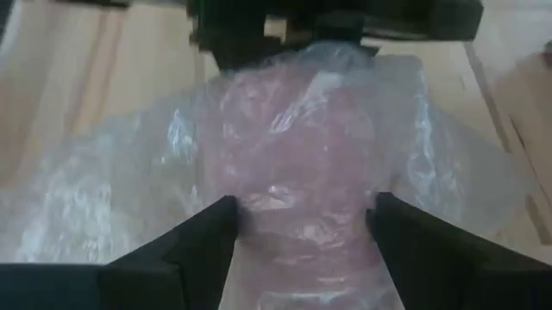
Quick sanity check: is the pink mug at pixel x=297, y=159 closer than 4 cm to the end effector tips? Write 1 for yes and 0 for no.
1

